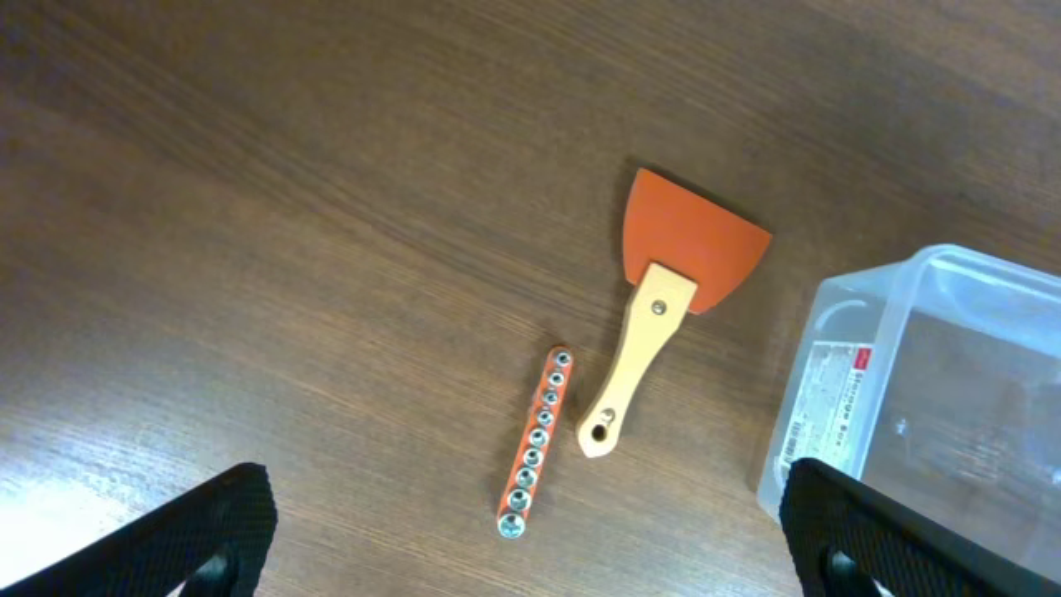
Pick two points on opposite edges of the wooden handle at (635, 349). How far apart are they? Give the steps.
Real size ≈ 12.7 cm
Endpoints: (585, 451), (674, 273)
Size in pixels = sqrt((674 - 585)^2 + (451 - 273)^2) = 199 px
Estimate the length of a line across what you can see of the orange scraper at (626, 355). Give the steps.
Real size ≈ 17.7 cm
Endpoints: (580, 445), (706, 202)
Size in pixels = sqrt((706 - 580)^2 + (445 - 202)^2) = 274 px
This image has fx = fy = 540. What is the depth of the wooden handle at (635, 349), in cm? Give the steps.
Distance from the camera = focal length * real size / size in pixels = 540 * 12.7 / 199 = 34.5 cm
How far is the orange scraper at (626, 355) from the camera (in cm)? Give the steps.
Distance from the camera = focal length * real size / size in pixels = 540 * 17.7 / 274 = 34.9 cm
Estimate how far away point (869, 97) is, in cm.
37.7
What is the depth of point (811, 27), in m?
0.376
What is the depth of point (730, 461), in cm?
36.1
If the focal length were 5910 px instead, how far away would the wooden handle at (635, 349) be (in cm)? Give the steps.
Distance from the camera = focal length * real size / size in pixels = 5910 * 12.7 / 199 = 377.2 cm
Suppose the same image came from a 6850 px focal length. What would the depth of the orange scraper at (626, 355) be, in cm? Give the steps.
Distance from the camera = focal length * real size / size in pixels = 6850 * 17.7 / 274 = 442.5 cm
